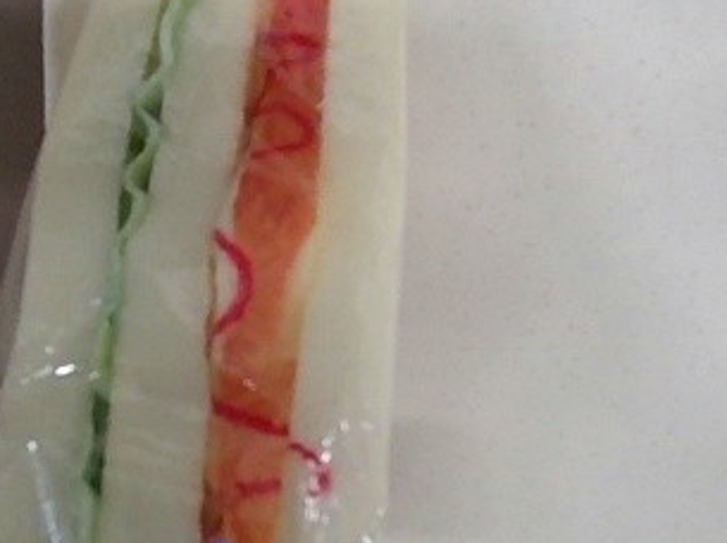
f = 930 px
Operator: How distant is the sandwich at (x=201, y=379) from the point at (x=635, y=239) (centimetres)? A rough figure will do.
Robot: approx. 11 cm
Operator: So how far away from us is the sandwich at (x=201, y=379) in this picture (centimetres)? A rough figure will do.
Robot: approx. 11 cm
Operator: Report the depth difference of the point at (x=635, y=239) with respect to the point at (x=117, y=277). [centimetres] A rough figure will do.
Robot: approx. 7 cm
